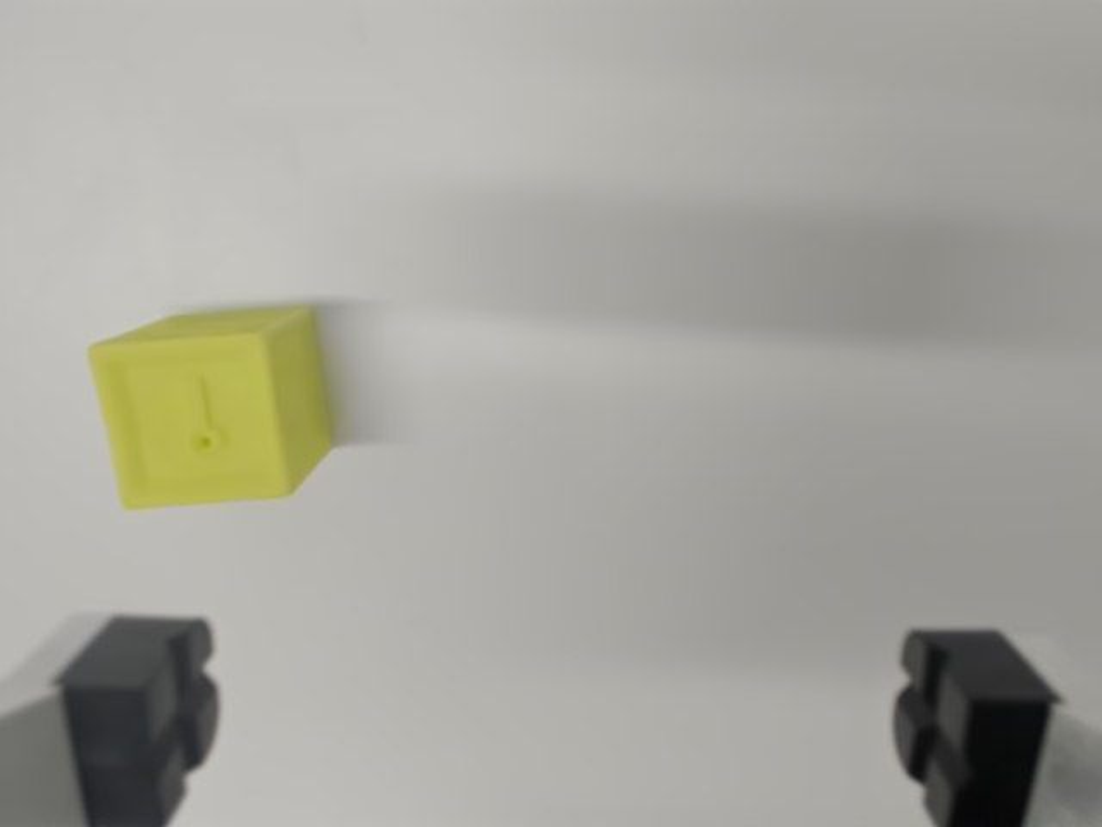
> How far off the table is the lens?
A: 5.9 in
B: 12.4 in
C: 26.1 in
B
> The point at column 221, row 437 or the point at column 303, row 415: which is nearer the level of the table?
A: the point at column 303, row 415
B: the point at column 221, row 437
A
